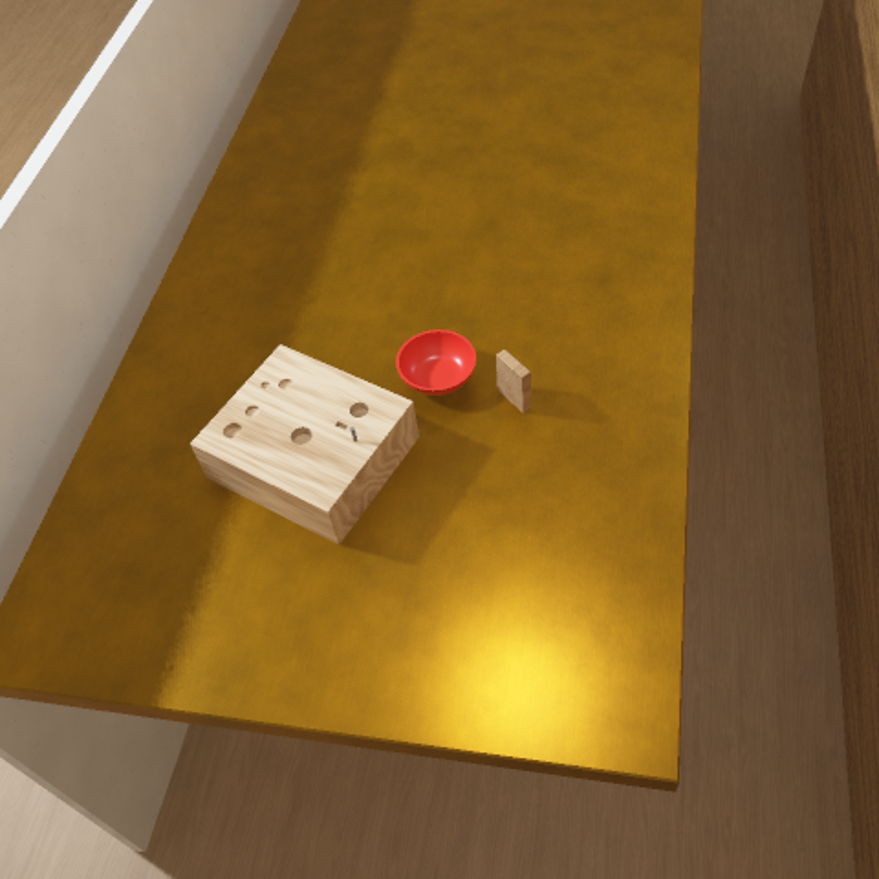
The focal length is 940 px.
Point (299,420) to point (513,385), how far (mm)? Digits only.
229
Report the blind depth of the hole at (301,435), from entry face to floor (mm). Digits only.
12
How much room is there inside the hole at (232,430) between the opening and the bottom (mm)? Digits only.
8
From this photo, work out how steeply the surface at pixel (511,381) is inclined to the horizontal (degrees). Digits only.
89
